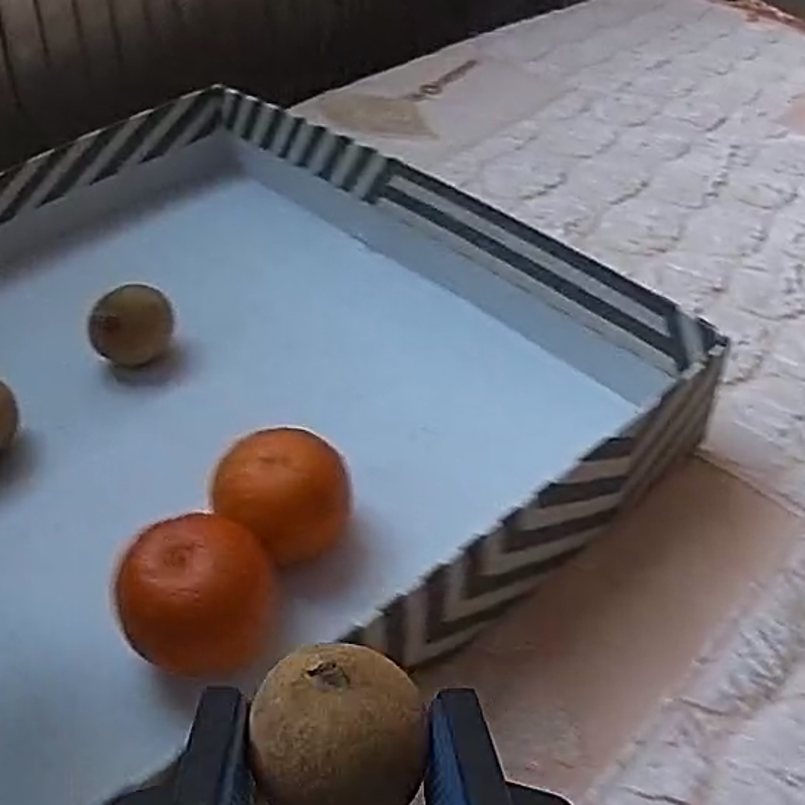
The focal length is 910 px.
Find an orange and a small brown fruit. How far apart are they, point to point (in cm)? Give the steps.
Orange: at (194, 582), depth ≈ 17.6 cm
Small brown fruit: at (333, 721), depth ≈ 10.7 cm
Difference across the image ≈ 2.8 cm
Depth difference = 17.6 − 10.7 = 6.9 cm
Straight-line distance = √(difference across the image² + depth difference²) = √(2.8² + 6.9²) = 7.4 cm
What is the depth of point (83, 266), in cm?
30.5
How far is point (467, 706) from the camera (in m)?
0.11
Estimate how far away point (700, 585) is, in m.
0.20
